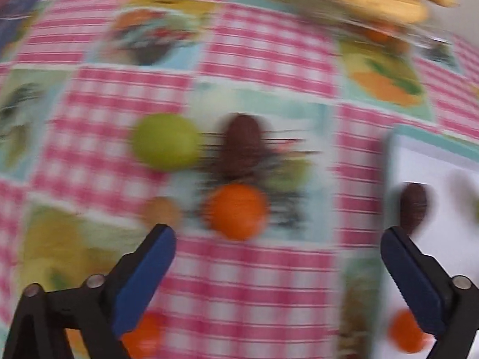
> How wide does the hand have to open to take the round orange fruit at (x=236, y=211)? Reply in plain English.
The round orange fruit at (x=236, y=211) measures 3.9 cm across.
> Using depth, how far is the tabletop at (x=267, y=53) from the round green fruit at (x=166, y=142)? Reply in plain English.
The round green fruit at (x=166, y=142) lies at a distance from the tabletop of about 13.1 cm.
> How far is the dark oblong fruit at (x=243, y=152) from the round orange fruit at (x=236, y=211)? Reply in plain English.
Between the dark oblong fruit at (x=243, y=152) and the round orange fruit at (x=236, y=211), the distance is 3.9 cm.
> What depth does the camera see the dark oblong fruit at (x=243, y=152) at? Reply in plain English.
Looking through the camera, the dark oblong fruit at (x=243, y=152) is about 16.4 cm away.
